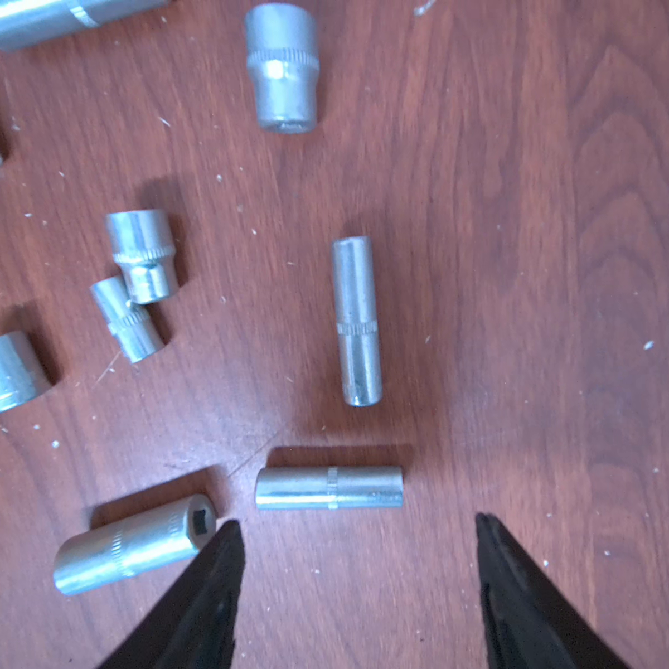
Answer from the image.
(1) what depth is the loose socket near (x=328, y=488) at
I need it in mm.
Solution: Around 115 mm.
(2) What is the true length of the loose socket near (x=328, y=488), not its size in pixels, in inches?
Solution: Around 2 in.
